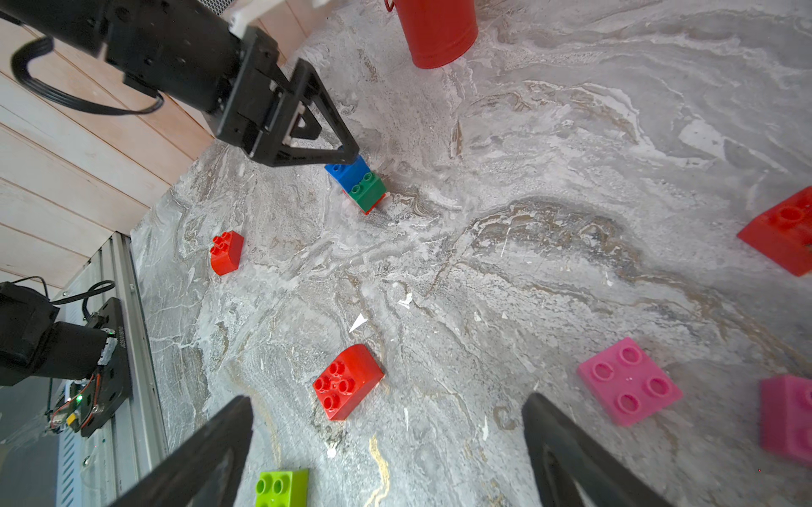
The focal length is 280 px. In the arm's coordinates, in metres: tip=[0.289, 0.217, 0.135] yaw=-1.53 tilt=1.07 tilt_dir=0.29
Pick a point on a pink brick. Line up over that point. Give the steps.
Pink brick: at (632, 388)
Where the gripper would land: (467, 425)
Gap right in the image: about 0.094 m
Gap up in the image: about 0.015 m
Image right, in the arm's axes = (cos(yaw), sin(yaw)) = (cos(-1.53), sin(-1.53)) = (0.041, -0.999)
Image up, in the arm's axes = (-sin(yaw), cos(yaw)) = (0.999, 0.041)
Move = gap right * image right + gap up * image up = 0.094 * (0.041, -0.999) + 0.015 * (0.999, 0.041) = (0.019, -0.093) m
Goal = tip + move = (0.289, 0.217) + (0.019, -0.093) = (0.308, 0.124) m
Length of the move = sqrt(0.019^2 + (-0.093)^2) = 0.095 m
Already lined up (within 0.02 m)? 0.095 >= 0.02, so no
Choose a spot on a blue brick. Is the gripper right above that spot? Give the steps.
Blue brick: at (348, 175)
Where the gripper would land: (467, 425)
Gap right in the image: about -0.076 m
Gap up in the image: about 0.196 m
Image right, in the arm's axes = (cos(yaw), sin(yaw)) = (cos(-1.53), sin(-1.53)) = (0.041, -0.999)
Image up, in the arm's axes = (-sin(yaw), cos(yaw)) = (0.999, 0.041)
Move = gap right * image right + gap up * image up = -0.076 * (0.041, -0.999) + 0.196 * (0.999, 0.041) = (0.193, 0.084) m
Goal = tip + move = (0.289, 0.217) + (0.193, 0.084) = (0.482, 0.301) m
Length of the move = sqrt(0.193^2 + 0.084^2) = 0.210 m
Lined up (within 0.02 m)? 0.210 >= 0.02, so no
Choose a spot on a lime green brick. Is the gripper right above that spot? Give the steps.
Lime green brick: at (280, 486)
Where the gripper would land: (467, 425)
Gap right in the image: about -0.140 m
Gap up in the image: about -0.036 m
Image right, in the arm's axes = (cos(yaw), sin(yaw)) = (cos(-1.53), sin(-1.53)) = (0.041, -0.999)
Image up, in the arm's axes = (-sin(yaw), cos(yaw)) = (0.999, 0.041)
Move = gap right * image right + gap up * image up = -0.140 * (0.041, -0.999) + (-0.036) * (0.999, 0.041) = (-0.042, 0.138) m
Goal = tip + move = (0.289, 0.217) + (-0.042, 0.138) = (0.247, 0.355) m
Length of the move = sqrt((-0.042)^2 + 0.138^2) = 0.144 m
Lined up (within 0.02 m)? 0.144 >= 0.02, so no
